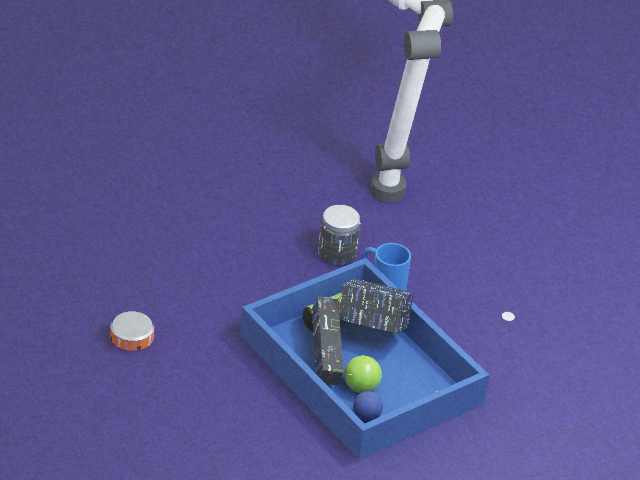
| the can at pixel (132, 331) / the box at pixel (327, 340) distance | 0.38 meters |
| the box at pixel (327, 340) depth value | 4.43 meters |
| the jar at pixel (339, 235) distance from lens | 4.66 meters |
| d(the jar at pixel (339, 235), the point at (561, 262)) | 0.48 meters |
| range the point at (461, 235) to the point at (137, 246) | 0.68 meters |
